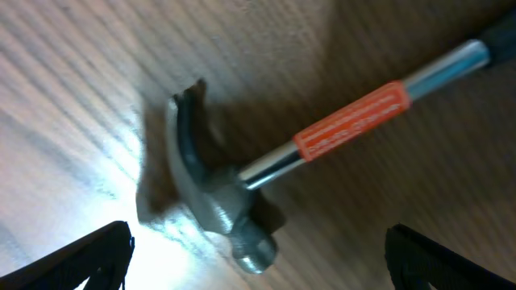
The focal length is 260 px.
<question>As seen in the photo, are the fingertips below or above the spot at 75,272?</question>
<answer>In the photo, the fingertips are above the spot at 75,272.</answer>
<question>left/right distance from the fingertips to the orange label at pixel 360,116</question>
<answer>3.1 cm right, approximately.</answer>
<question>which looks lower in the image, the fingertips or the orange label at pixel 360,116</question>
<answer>The fingertips are lower in the image.</answer>
